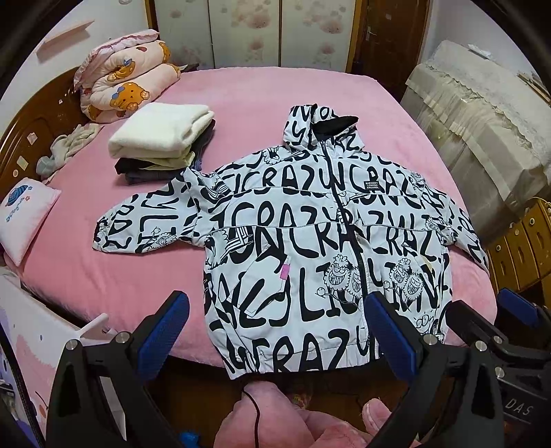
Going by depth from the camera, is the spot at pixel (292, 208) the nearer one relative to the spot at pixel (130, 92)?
yep

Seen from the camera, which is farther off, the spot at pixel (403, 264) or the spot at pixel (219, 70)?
the spot at pixel (219, 70)

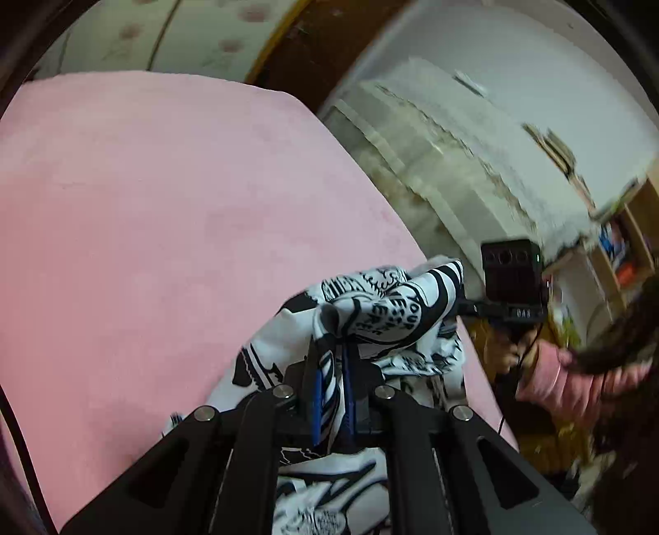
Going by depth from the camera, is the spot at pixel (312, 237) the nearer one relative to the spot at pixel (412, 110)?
yep

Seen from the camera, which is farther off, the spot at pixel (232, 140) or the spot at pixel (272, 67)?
the spot at pixel (272, 67)

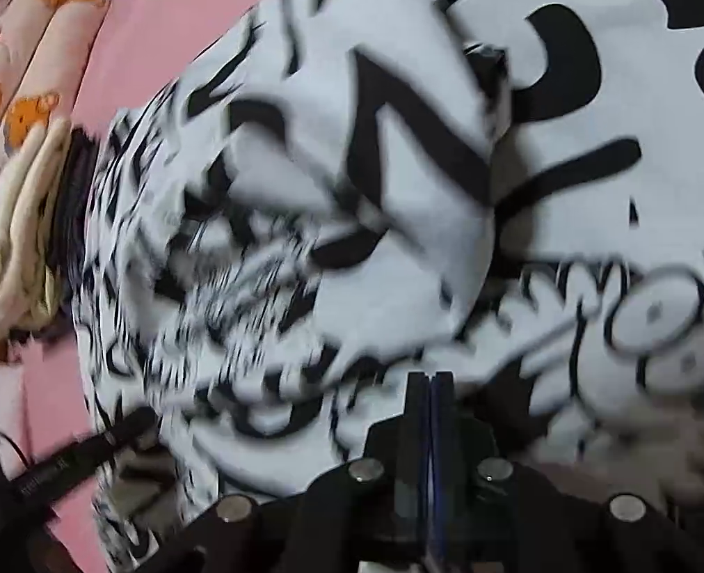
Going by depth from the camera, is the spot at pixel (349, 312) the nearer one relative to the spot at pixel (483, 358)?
nope

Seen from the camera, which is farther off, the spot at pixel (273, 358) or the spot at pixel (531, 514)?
the spot at pixel (273, 358)

